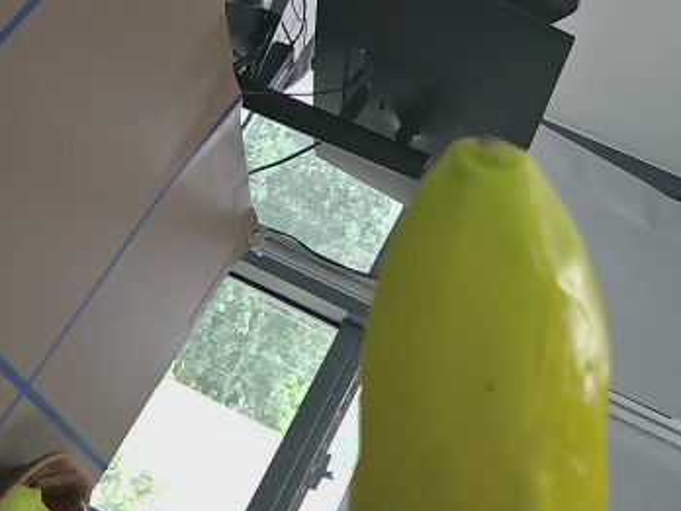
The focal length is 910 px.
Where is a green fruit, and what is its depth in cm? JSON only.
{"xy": [480, 482], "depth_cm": 11.6}
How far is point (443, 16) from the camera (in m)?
1.068
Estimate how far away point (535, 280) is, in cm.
12.3
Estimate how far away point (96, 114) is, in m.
0.797
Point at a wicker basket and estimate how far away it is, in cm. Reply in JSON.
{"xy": [49, 472], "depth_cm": 98.7}
